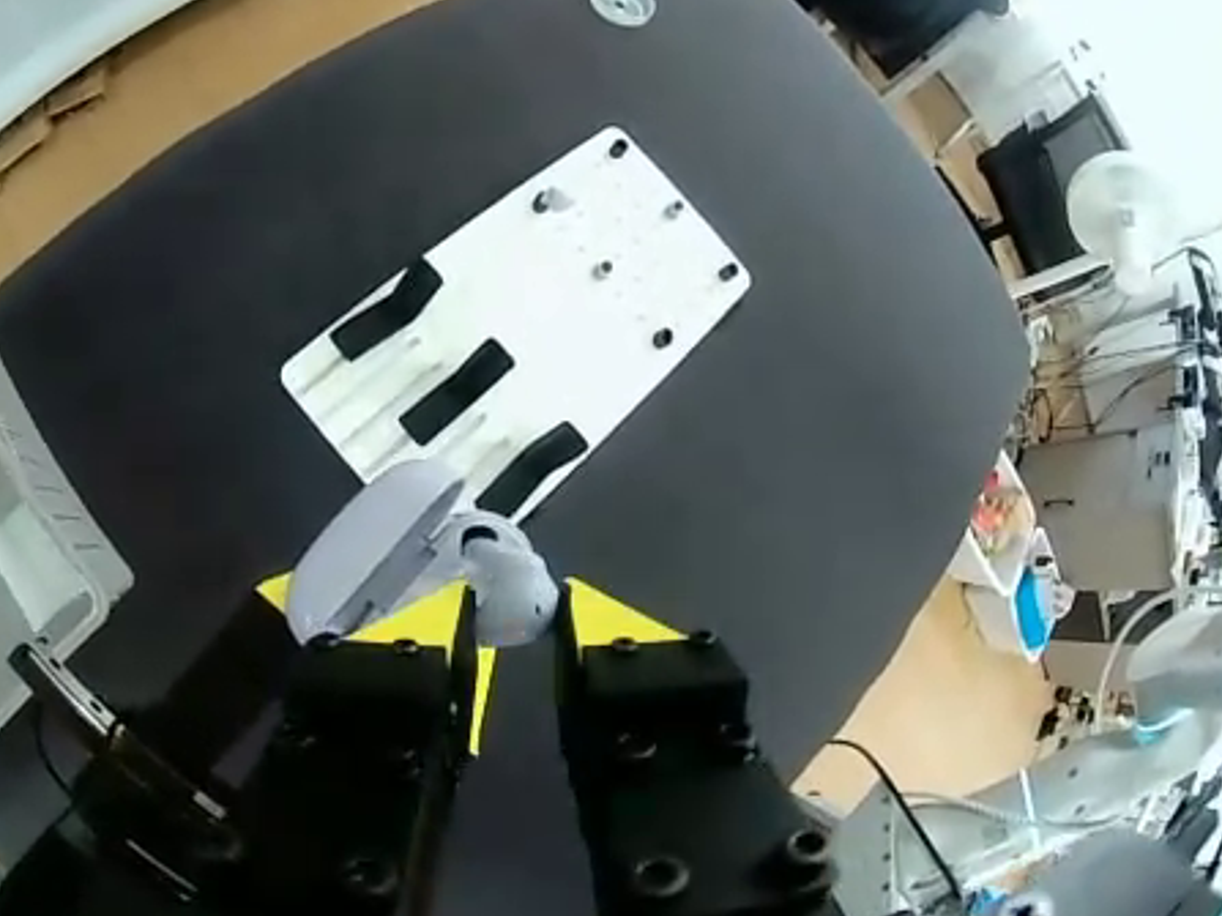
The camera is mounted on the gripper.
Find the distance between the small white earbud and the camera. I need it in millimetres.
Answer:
about 114 mm
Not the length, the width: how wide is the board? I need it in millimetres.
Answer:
about 159 mm
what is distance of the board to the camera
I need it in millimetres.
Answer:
about 370 mm
